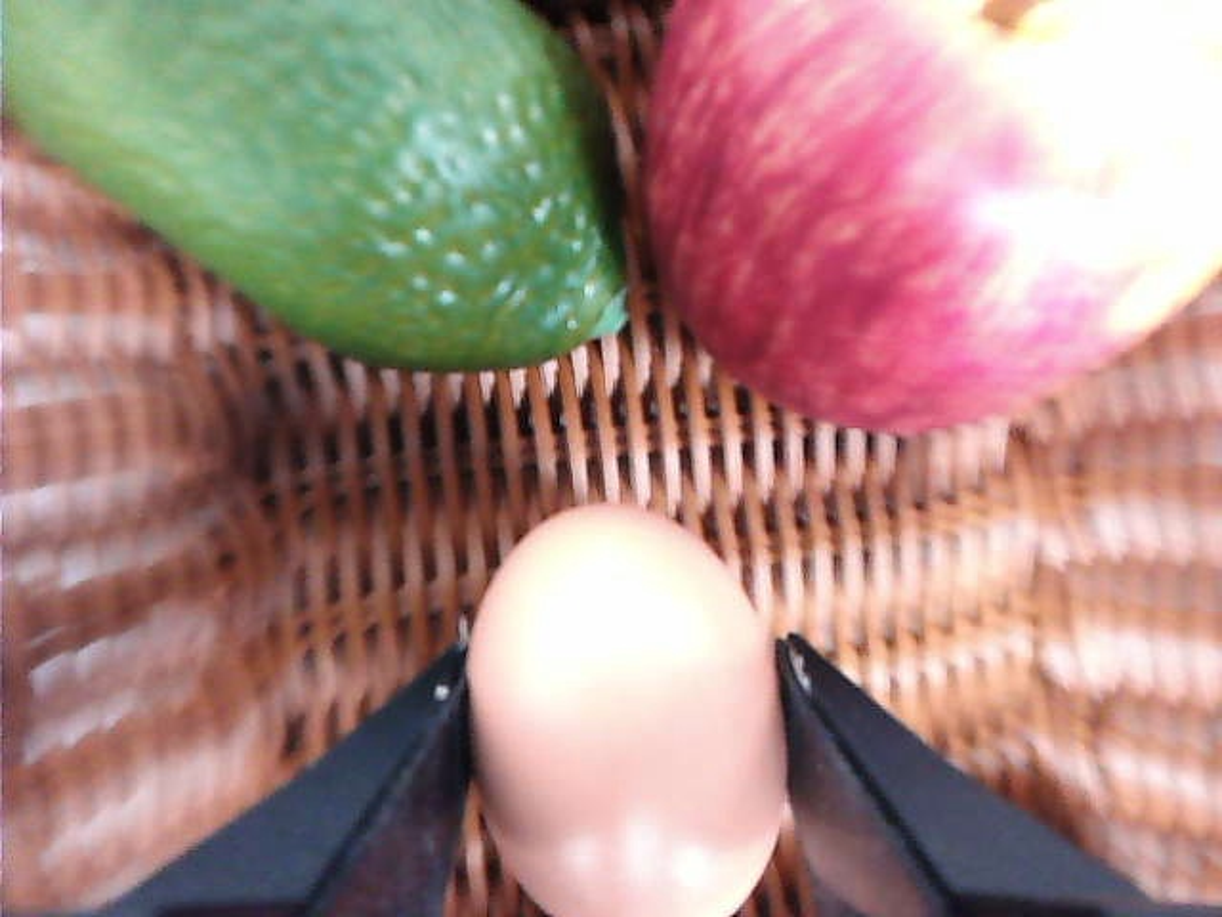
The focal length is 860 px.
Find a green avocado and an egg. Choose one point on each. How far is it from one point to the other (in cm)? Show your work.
Green avocado: pixel (388, 167), depth ≈ 9.4 cm
Egg: pixel (631, 734), depth ≈ 10.2 cm
Gap across the image ≈ 6.9 cm
Depth gap = 10.2 - 9.4 = 0.8 cm
Total distance = √(gap across the image² + depth gap²) = √(6.9² + 0.8²) = 6.9 cm
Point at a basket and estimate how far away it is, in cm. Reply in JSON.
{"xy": [256, 524], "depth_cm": 13.9}
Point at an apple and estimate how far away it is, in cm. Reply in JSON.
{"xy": [927, 205], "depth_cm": 7.9}
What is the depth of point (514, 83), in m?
0.096
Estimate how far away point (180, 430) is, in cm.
12.8
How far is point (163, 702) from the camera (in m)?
0.121
